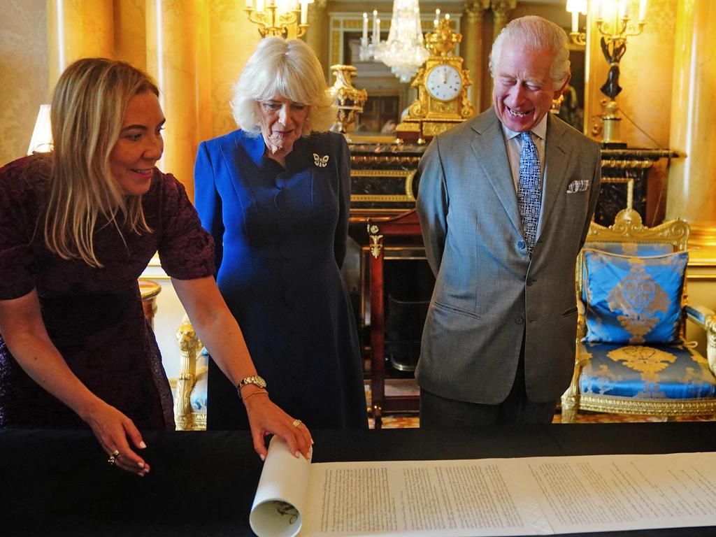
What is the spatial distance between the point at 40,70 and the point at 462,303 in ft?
12.9

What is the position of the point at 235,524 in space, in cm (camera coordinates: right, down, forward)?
(-20, 42, 125)

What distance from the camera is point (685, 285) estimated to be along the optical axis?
12.1ft

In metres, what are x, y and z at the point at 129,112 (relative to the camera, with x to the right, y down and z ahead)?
(-0.47, -0.32, 1.57)

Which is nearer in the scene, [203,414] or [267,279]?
[267,279]

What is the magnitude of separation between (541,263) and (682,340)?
1.96 meters

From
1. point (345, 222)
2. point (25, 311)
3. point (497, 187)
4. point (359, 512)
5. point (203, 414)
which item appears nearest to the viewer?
point (359, 512)

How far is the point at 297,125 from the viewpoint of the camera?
89.4 inches

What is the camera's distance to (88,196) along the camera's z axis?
160cm

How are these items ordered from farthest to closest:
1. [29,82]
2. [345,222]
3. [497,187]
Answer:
1. [29,82]
2. [345,222]
3. [497,187]

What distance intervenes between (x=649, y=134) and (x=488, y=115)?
12.4ft

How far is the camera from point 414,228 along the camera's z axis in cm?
346

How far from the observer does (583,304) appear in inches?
145

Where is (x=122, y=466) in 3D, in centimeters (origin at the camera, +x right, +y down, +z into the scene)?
(-44, 37, 143)

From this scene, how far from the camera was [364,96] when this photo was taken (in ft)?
16.8

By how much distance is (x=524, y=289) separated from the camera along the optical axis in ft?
6.63

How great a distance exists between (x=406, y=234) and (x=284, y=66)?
141 centimetres

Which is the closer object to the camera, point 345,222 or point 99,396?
point 99,396

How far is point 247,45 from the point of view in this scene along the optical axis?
5340 millimetres

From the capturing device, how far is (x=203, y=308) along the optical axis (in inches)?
70.2

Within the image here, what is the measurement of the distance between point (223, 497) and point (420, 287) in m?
2.69

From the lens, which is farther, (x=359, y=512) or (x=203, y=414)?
(x=203, y=414)

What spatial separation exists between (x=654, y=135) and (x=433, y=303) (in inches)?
155
